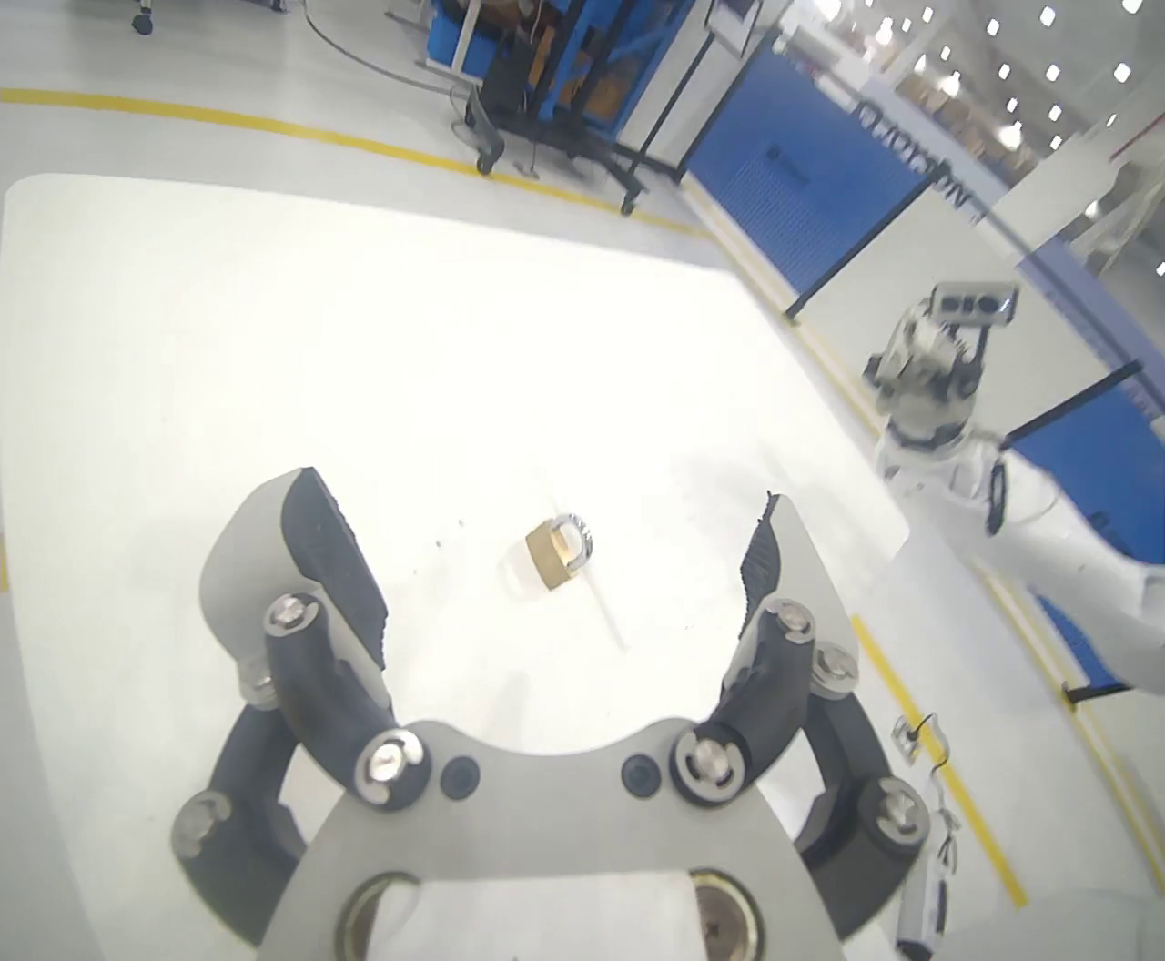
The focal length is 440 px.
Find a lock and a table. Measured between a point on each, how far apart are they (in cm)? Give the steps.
Lock: at (556, 553), depth: about 30.2 cm
Table: at (271, 319), depth: about 31.2 cm
Difference across the image: about 27.0 cm
Depth difference = 31.2 - 30.2 = 1.0 cm
Distance = sqrt(difference across the image^2 + depth difference^2) = sqrt(27.0^2 + 1.0^2) = 27.0 cm
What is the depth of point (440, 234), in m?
0.460
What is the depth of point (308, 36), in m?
1.898
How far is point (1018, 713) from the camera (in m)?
1.964
